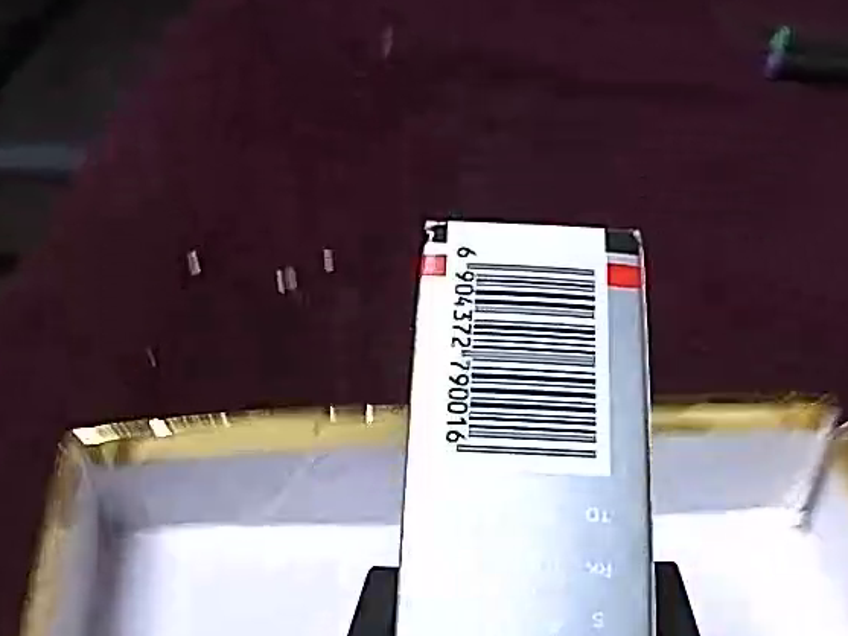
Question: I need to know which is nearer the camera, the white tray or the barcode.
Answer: The barcode

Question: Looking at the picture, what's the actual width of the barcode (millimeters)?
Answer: ~16 mm

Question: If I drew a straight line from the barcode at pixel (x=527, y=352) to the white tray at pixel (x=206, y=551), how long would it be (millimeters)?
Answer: ~181 mm

